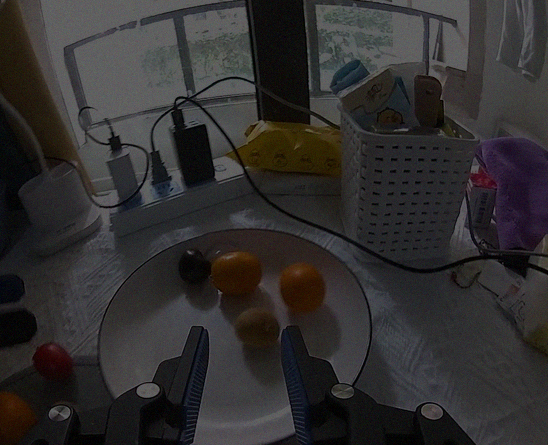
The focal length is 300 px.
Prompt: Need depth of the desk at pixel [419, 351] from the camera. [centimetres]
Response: ~17.6 centimetres

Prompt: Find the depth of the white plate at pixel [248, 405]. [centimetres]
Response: ~14.9 centimetres

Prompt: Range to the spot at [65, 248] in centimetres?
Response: ~29.4 centimetres

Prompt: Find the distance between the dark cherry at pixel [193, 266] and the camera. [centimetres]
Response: ~22.4 centimetres

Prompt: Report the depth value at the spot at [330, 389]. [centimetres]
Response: ~7.8 centimetres

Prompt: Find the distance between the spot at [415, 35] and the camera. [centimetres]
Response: ~153.4 centimetres

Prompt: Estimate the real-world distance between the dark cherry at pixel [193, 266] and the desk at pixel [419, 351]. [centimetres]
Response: ~17.9 centimetres

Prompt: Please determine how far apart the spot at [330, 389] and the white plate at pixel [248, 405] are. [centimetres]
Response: ~9.6 centimetres

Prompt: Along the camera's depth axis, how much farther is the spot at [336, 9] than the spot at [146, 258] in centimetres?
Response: ~118.2 centimetres

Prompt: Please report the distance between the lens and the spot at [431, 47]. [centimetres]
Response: ~157.7 centimetres

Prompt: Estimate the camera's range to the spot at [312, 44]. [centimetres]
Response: ~156.8 centimetres

